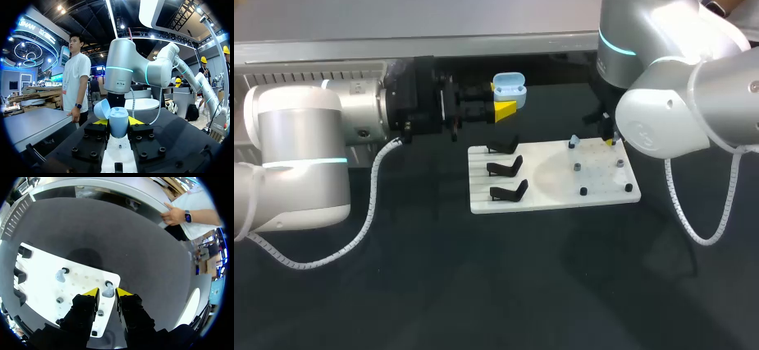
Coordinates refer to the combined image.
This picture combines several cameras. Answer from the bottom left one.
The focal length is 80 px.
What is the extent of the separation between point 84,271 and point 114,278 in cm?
5.3

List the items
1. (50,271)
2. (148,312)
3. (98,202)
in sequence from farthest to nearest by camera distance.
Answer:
1. (98,202)
2. (148,312)
3. (50,271)

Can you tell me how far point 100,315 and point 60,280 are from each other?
91 millimetres

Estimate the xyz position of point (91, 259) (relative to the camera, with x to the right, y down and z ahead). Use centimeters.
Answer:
(-3.5, -0.3, 13.7)

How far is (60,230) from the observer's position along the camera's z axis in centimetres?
13.4

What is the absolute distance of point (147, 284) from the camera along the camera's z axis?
149mm

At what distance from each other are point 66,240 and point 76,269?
66mm

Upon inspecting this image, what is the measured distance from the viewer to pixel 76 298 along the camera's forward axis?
0.07 metres

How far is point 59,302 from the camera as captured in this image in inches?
3.90

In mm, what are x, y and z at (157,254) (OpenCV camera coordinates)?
(118, -16, 166)

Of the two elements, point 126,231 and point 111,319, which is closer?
point 111,319

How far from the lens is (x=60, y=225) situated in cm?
13.5

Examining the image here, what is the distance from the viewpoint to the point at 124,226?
0.16m

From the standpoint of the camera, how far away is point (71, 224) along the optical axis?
140mm

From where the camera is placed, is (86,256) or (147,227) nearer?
(86,256)

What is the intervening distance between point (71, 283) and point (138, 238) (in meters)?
0.17

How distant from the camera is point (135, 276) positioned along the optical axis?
147mm

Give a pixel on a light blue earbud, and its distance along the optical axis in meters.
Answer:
(108, 291), 0.096 meters
